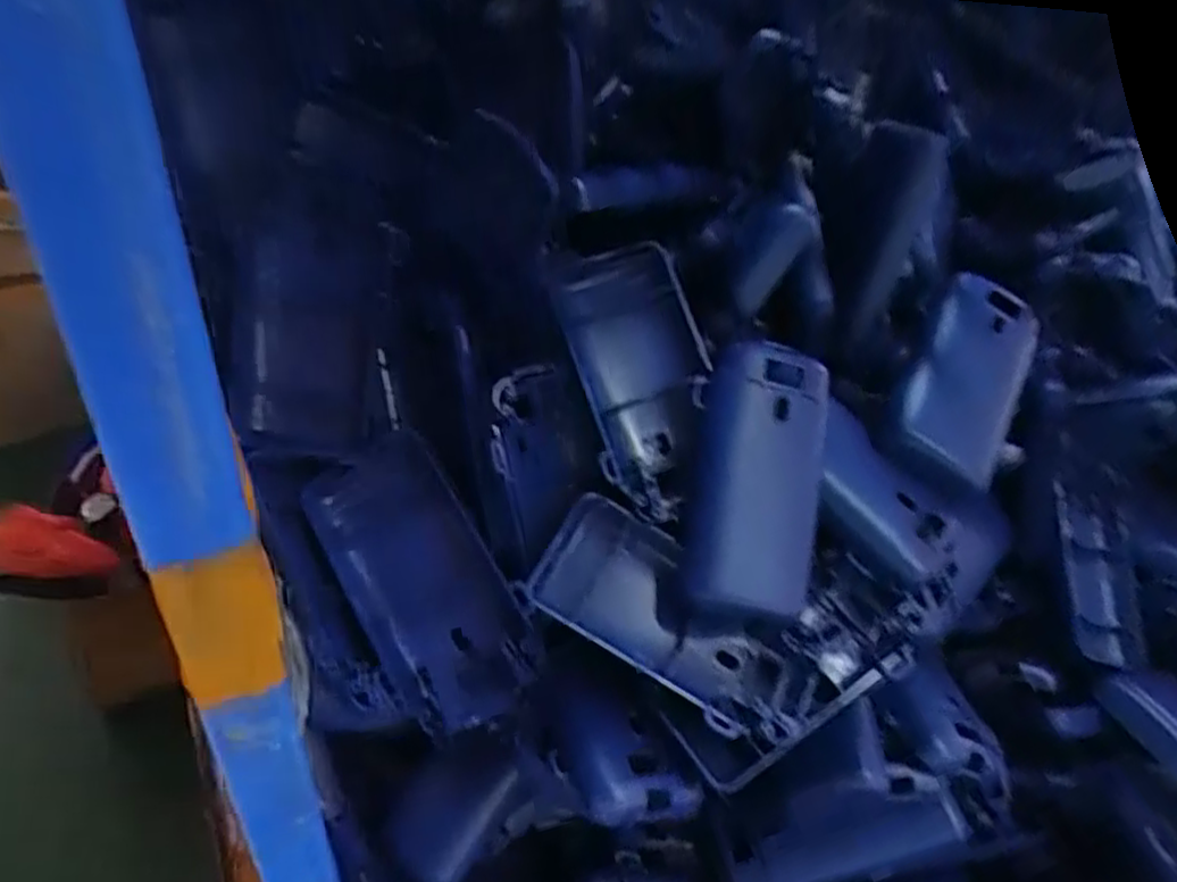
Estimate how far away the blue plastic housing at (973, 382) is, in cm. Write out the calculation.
Edge pixels: (1005, 289), (933, 466)
Actual span: about 7.4 cm
Apparent span = sqrt((1005 - 933)^2 + (466 - 289)^2) = 191 px
Focal length: about 810 px
Depth = focal length * actual span / apparent span = 810 * 7.4 / 191 = 31.4 cm
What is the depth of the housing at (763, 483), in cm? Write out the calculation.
Edge pixels: (771, 342), (737, 623)
Actual span: about 9.6 cm
Apparent span = sqrt((771 - 737)^2 + (623 - 342)^2) = 283 px
Depth = focal length * actual span / apparent span = 810 * 9.6 / 283 = 27.5 cm
